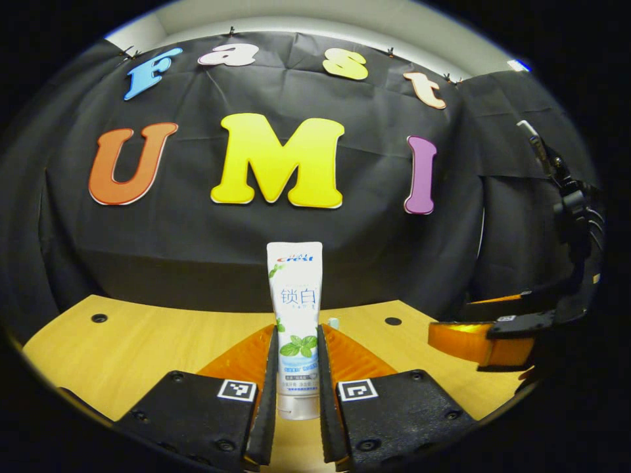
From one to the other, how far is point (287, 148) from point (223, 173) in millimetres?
188

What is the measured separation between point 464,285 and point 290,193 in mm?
912

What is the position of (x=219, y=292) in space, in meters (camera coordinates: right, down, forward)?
(-0.255, 0.171, 0.503)

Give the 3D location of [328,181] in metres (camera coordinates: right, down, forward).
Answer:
(0.037, -0.174, 0.570)

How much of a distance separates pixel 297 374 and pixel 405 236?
63.9 centimetres

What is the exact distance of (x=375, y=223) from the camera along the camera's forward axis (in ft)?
2.005

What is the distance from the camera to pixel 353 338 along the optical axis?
1.456ft

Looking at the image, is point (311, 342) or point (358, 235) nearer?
point (311, 342)

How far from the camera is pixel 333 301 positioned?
0.615 meters

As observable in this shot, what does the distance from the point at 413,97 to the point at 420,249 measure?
66.5cm

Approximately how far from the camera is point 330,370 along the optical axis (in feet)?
0.270

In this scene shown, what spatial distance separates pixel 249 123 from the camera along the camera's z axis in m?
0.481

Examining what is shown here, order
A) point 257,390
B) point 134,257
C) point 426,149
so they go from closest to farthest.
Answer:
point 257,390, point 134,257, point 426,149

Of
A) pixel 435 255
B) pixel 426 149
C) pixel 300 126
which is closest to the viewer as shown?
pixel 300 126

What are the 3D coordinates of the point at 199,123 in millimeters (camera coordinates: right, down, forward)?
(-317, -367, 442)

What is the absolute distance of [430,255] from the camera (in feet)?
2.307

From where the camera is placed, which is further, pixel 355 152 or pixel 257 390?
pixel 355 152

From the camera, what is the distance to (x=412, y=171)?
60.5cm

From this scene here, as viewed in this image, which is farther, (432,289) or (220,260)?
(432,289)

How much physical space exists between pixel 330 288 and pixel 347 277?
0.061 meters

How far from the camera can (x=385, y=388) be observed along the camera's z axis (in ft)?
0.190

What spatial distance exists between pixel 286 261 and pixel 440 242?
75.7cm

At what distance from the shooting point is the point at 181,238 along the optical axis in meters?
0.456
